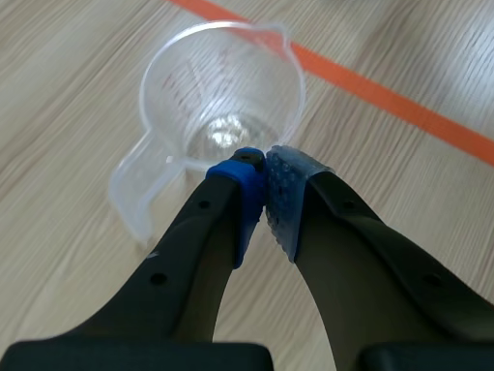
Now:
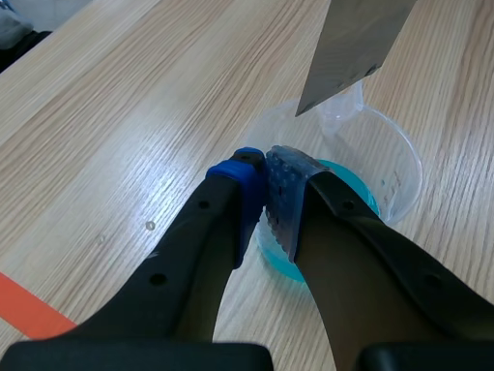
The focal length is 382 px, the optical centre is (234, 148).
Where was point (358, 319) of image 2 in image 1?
on the gripper
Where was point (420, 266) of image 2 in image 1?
on the gripper
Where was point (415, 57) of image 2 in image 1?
out of view
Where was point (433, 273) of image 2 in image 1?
on the gripper
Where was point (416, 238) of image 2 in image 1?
out of view
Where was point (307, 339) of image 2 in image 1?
[336, 2]
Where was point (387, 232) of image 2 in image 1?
on the gripper
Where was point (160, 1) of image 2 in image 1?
out of view
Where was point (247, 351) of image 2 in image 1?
on the gripper
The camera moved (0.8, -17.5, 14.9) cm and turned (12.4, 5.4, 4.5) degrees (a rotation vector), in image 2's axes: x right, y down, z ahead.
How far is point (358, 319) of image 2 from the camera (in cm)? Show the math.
In image 1: it moves with the camera, so can't triangulate
Estimated depth ~ 7.5 cm
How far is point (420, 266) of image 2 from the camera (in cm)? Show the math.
In image 1: it moves with the camera, so can't triangulate
Estimated depth ~ 6.5 cm
